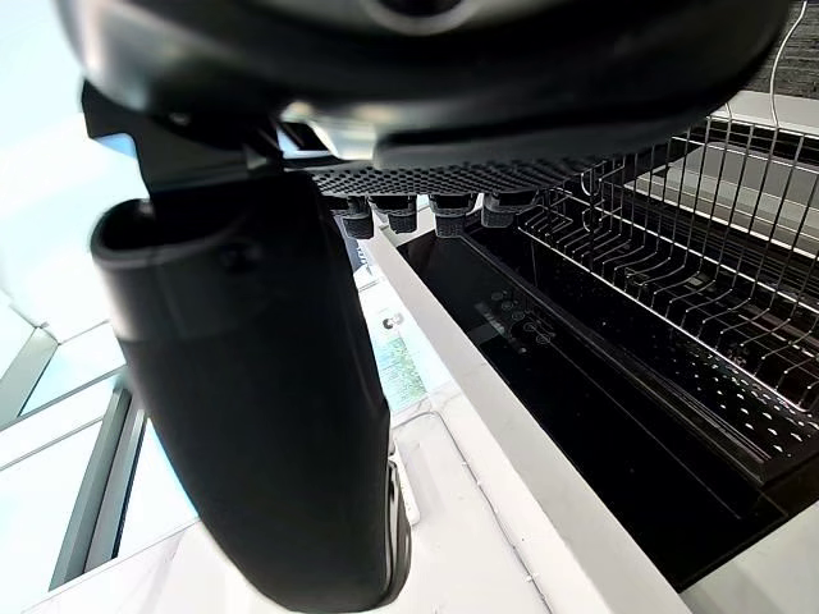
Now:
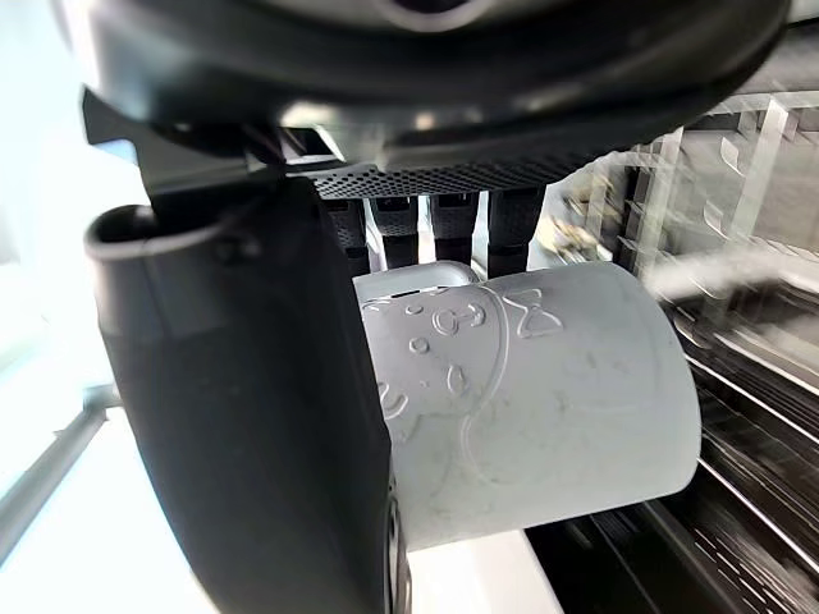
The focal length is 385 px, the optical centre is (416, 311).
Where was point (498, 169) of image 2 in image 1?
on the gripper
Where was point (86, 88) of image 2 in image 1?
on the gripper
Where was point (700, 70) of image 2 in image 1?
on the gripper
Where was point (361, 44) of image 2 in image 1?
on the gripper
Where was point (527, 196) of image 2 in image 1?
on the gripper
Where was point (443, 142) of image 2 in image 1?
on the gripper
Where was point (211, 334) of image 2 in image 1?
on the gripper
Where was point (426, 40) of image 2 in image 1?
on the gripper
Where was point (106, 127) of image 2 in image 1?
on the gripper
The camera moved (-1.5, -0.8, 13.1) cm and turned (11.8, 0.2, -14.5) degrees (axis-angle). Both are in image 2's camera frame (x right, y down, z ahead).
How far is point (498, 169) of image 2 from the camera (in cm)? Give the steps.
Match in image 1: it moves with the camera, so can't triangulate
Estimated depth: about 7.9 cm
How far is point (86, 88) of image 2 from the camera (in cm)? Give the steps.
Match in image 1: it moves with the camera, so can't triangulate
Estimated depth: about 4.9 cm
